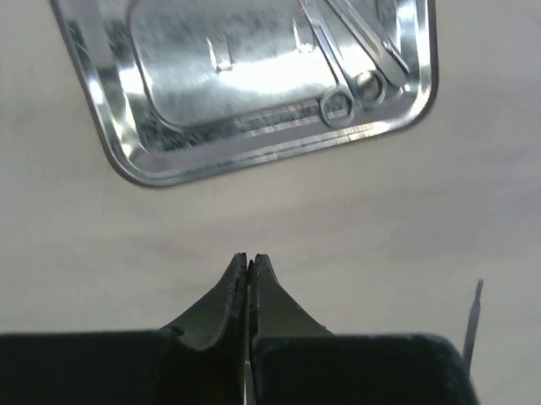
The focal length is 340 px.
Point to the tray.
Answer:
(108, 119)

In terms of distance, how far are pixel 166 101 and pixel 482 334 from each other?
0.371 m

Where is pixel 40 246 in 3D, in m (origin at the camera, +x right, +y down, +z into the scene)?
(-0.174, 0.033, 0.258)

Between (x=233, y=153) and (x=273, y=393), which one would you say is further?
(x=233, y=153)

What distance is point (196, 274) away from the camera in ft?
0.925

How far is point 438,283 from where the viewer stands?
0.320 meters

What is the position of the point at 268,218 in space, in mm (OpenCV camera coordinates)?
(-2, 13, 278)

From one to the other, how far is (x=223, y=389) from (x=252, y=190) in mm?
218

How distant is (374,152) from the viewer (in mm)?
275

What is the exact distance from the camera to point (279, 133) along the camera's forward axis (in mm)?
259

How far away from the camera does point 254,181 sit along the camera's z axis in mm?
268

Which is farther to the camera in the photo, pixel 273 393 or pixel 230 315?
pixel 230 315

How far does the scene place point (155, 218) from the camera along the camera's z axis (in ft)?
0.867

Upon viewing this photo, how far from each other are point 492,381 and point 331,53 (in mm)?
381

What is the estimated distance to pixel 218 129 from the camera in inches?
9.91

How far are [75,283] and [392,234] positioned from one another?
10.41 inches

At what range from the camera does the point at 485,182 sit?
0.298m

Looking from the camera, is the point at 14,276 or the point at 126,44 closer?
the point at 126,44
